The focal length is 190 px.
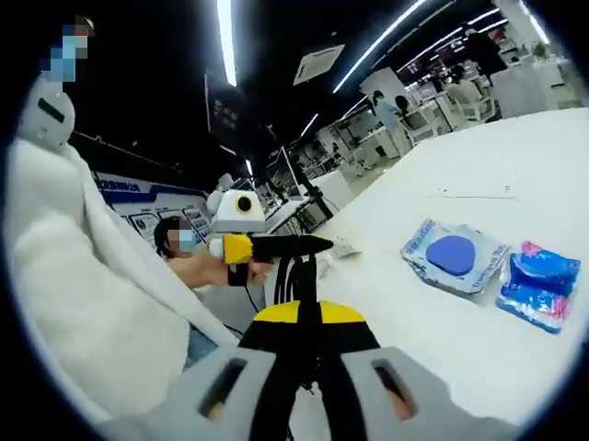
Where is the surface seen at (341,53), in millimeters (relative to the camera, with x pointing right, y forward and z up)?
(750, 2840, 3252)

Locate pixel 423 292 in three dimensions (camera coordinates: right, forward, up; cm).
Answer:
(19.3, 25.2, -12.7)

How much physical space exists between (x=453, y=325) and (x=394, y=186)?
0.629 meters

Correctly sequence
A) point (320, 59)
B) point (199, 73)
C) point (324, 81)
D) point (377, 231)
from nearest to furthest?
point (377, 231)
point (199, 73)
point (320, 59)
point (324, 81)

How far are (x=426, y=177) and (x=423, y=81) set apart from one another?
3.292 m

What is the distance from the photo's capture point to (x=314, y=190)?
3.184 ft

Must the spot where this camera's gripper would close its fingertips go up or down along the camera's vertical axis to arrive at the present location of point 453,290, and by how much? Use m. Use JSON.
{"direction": "down", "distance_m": 0.058}

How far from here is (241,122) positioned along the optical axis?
79.5cm

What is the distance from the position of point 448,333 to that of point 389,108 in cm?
375.5

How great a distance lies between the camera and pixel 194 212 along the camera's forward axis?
13.261 feet

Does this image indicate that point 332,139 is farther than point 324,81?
Yes

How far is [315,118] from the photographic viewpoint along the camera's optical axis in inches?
199.87

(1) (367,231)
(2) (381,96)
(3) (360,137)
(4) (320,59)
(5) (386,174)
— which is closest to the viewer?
(1) (367,231)

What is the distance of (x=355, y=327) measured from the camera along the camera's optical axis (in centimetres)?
7.6

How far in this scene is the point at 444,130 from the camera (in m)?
2.348

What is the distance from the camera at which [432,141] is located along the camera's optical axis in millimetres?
855

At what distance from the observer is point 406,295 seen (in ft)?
0.902

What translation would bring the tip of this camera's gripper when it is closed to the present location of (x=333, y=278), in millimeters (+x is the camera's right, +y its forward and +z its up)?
(62, 342, -108)

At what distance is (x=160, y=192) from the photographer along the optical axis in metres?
3.072

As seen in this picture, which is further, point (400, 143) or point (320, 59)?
point (400, 143)

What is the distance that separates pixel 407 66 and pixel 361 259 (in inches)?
145.04

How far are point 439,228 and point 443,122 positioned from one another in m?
3.347

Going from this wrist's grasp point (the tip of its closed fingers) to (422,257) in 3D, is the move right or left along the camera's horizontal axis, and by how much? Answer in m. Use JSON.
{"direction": "right", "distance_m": 0.212}

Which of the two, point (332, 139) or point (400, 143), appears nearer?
point (400, 143)

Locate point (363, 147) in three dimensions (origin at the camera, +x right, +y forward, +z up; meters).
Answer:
(1.531, 4.706, 1.768)

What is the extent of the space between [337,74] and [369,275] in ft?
15.948

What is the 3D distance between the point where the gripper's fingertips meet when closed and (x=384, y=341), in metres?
0.196
